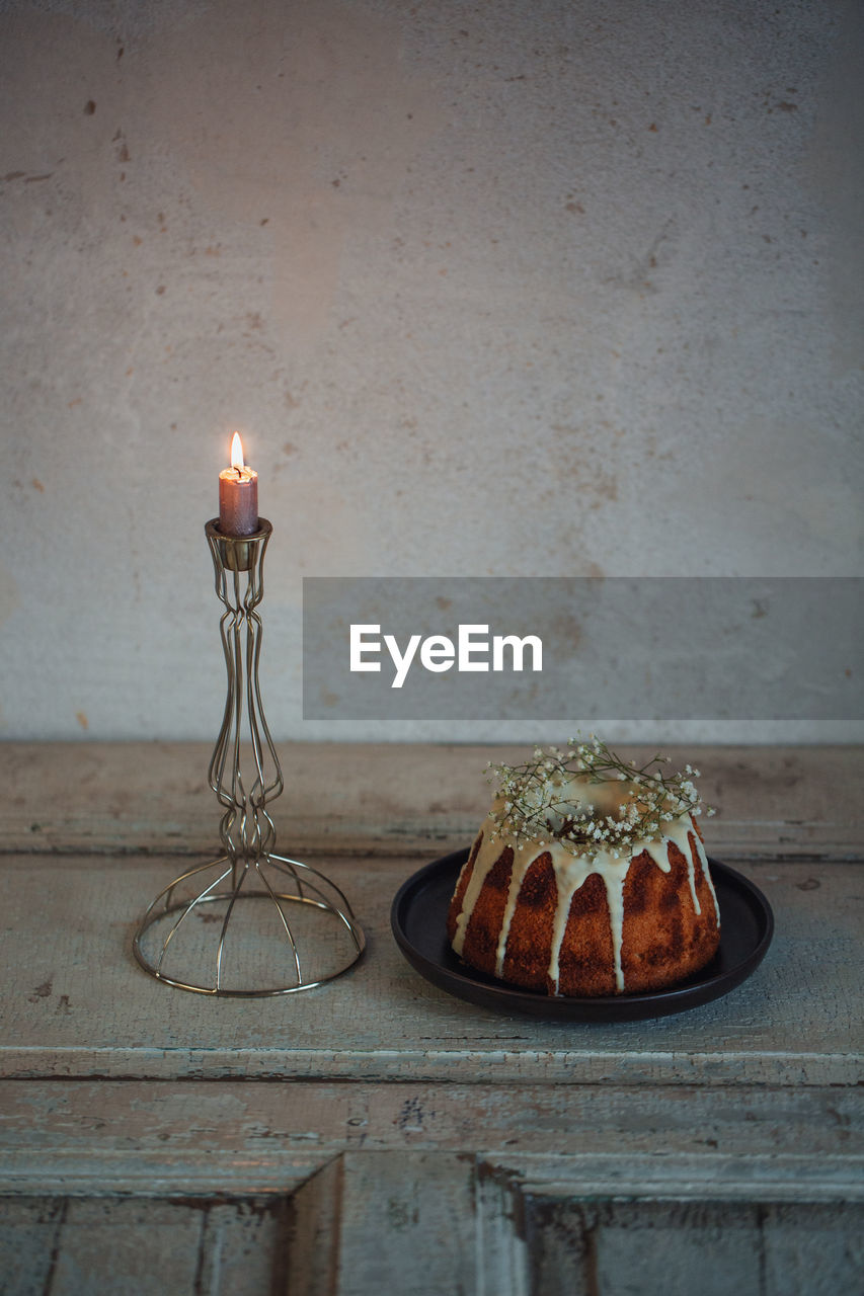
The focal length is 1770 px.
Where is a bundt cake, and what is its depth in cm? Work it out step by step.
Position in the image: (587, 876)
Edges: (448, 923), (699, 840)
Size in pixels = √((699 - 448)² + (923 - 840)²) = 264 px
True size ≈ 14.8 cm
Depth = focal length · true size / size in pixels = 1770 · 14.8 / 264 = 99.2 cm
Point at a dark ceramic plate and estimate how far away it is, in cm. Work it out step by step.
Position in the image: (624, 1007)
Edges: (398, 945), (762, 958)
Size in pixels = √((762 - 398)² + (958 - 945)²) = 364 px
True size ≈ 21.0 cm
Depth = focal length · true size / size in pixels = 1770 · 21.0 / 364 = 102.1 cm
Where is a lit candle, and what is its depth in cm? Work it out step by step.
Position in the image: (238, 495)
Edges: (236, 431), (239, 535)
Size in pixels = √((239 - 236)² + (535 - 431)²) = 104 px
True size ≈ 5.7 cm
Depth = focal length · true size / size in pixels = 1770 · 5.7 / 104 = 97.0 cm
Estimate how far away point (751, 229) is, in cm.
124.7
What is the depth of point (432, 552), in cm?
132.4
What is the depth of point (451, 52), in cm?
121.0
